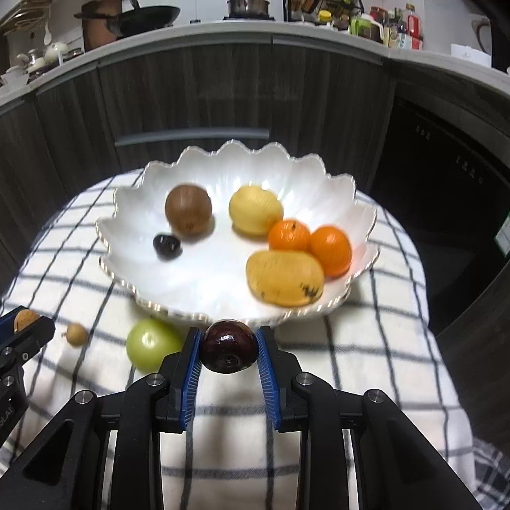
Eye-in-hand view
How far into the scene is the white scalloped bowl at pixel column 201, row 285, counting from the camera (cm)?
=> It's about 23.9 cm away.
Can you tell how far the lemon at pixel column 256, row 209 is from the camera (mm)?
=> I'd say 245 mm.
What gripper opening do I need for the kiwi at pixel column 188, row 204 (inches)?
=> Maybe 2.1 in.
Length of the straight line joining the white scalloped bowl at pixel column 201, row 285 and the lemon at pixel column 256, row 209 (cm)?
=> They're about 9.6 cm apart.
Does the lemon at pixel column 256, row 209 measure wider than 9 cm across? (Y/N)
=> N
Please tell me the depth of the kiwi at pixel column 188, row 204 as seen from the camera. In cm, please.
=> 25.3 cm or so.
